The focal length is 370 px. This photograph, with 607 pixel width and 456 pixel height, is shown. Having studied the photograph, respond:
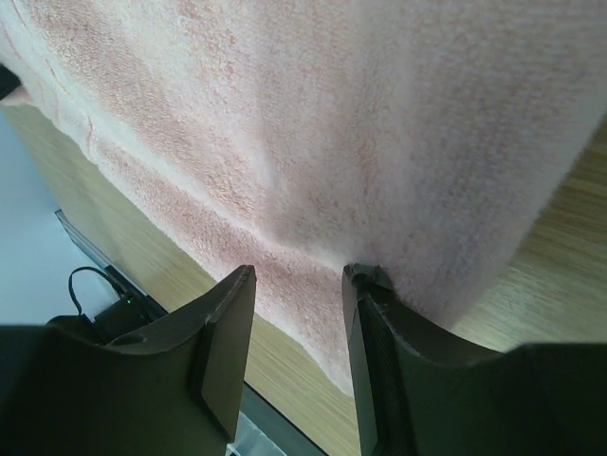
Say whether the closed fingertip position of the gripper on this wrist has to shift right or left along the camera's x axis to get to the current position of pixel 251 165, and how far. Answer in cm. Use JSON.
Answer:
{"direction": "left", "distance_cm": 1.9}

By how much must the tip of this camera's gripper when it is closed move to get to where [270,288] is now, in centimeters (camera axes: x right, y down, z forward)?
(-1.5, 1.3, 4.1)

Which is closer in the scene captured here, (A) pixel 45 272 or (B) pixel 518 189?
(B) pixel 518 189

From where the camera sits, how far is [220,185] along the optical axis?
0.17m

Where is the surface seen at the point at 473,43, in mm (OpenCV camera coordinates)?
(37, -41, 81)

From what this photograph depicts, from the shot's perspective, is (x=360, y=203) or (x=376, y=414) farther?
(x=360, y=203)

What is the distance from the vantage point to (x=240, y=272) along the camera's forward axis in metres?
0.13

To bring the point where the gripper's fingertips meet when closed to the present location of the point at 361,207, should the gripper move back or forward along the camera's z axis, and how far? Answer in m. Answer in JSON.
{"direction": "back", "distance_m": 0.023}

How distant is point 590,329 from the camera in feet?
0.35

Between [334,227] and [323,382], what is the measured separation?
0.17 meters

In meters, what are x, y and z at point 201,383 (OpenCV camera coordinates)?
(-0.021, 0.031, 0.075)

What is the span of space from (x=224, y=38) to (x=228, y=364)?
0.342 ft

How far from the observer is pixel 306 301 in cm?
17.9

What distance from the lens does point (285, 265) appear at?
17.6 cm

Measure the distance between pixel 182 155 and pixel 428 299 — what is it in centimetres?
13.1

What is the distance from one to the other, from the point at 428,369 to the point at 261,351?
291 millimetres

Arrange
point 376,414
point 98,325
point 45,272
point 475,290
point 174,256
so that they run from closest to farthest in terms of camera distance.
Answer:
point 376,414 < point 475,290 < point 174,256 < point 98,325 < point 45,272

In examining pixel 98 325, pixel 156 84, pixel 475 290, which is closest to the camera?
pixel 475 290

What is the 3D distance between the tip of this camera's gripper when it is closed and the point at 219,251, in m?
0.07

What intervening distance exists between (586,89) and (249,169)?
0.11 metres

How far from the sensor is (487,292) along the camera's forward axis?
0.404 feet

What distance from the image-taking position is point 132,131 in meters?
0.20

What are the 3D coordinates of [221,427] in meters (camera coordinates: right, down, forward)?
(-0.021, 0.050, 0.093)

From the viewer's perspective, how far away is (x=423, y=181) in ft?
0.35

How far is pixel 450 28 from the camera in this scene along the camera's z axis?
82 millimetres

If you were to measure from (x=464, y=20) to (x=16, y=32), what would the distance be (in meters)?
0.28

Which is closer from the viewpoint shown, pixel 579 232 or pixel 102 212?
pixel 579 232
